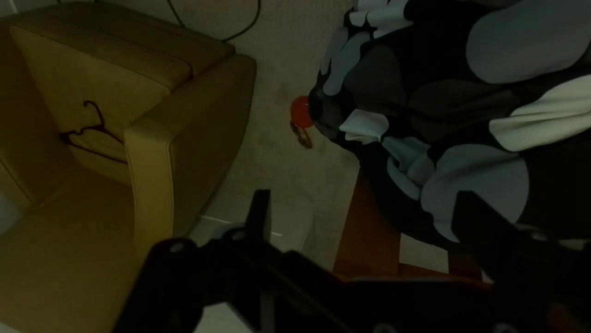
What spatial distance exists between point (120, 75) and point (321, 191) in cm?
90.7

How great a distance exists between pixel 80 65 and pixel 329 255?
1.320 meters

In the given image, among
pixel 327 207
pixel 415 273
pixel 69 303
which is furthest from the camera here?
pixel 327 207

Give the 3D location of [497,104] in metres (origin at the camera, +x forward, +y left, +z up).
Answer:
(0.335, -0.199, 0.062)

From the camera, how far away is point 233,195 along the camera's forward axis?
1635 mm

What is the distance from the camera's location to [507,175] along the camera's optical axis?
0.330 meters

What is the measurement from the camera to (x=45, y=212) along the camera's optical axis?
3.954 ft

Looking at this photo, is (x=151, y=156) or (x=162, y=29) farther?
(x=162, y=29)

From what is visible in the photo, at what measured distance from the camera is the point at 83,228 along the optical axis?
1180 mm

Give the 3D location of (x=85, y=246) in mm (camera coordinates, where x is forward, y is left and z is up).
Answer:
(1141, 713, -266)

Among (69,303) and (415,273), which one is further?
(69,303)

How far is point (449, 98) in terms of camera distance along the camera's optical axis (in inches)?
14.33

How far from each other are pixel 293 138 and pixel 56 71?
81.1 centimetres

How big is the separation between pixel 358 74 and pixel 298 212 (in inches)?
46.23

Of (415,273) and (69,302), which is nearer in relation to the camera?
(415,273)

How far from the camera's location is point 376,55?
436mm

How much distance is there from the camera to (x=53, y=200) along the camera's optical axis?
1.238 m

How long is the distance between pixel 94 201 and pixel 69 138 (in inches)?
9.67

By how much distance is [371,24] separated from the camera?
0.470 m

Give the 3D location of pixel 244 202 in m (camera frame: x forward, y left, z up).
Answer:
(1.609, 0.246, -0.169)

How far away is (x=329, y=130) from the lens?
0.620 m

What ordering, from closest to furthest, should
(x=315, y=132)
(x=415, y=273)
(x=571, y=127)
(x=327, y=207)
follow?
1. (x=571, y=127)
2. (x=415, y=273)
3. (x=315, y=132)
4. (x=327, y=207)

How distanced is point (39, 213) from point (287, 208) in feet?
3.138
